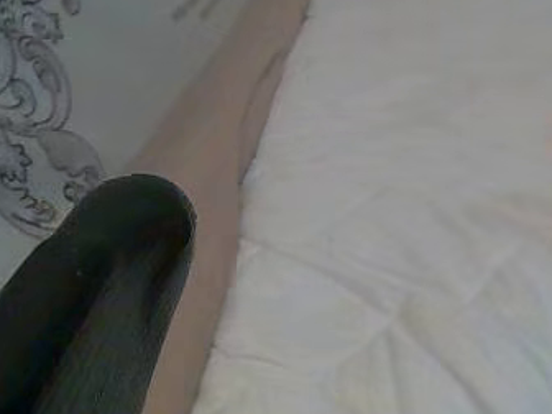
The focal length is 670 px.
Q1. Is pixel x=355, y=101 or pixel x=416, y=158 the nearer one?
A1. pixel x=416, y=158

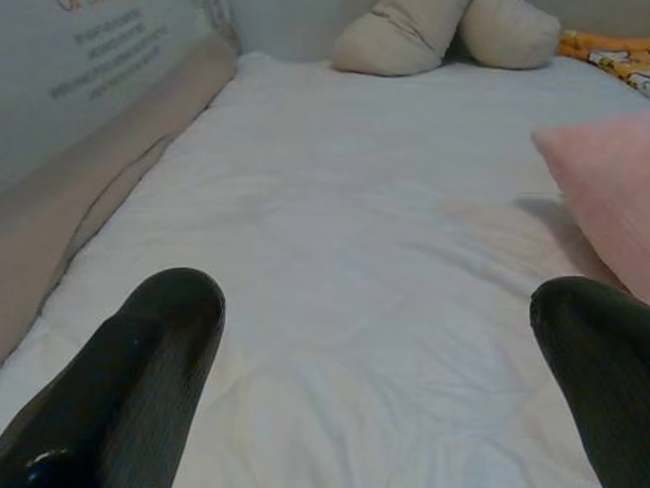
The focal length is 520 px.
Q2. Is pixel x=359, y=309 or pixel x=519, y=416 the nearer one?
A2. pixel x=519, y=416

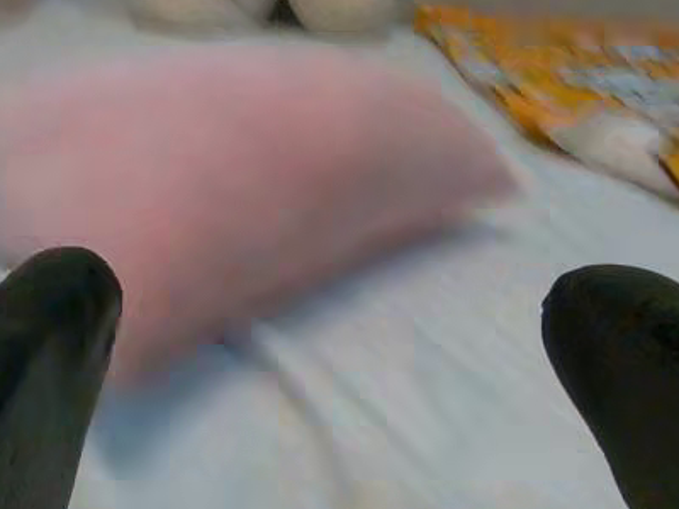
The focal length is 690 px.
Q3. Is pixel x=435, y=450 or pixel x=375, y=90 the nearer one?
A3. pixel x=435, y=450

